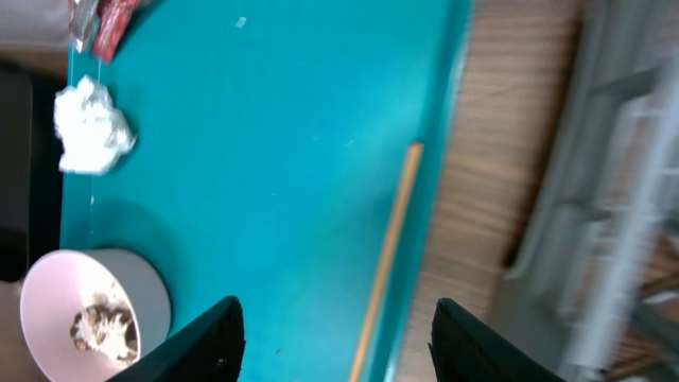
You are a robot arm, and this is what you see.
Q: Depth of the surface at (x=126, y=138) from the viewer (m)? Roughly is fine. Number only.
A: 0.27
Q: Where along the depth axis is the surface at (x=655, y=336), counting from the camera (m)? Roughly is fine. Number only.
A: 0.19
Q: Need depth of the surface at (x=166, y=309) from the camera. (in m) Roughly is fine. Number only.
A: 0.28
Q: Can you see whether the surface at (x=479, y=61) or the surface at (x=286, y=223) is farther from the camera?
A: surface at (x=286, y=223)
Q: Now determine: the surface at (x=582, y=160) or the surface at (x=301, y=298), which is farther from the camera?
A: surface at (x=301, y=298)
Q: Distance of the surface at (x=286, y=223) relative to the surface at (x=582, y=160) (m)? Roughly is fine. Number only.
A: 0.19
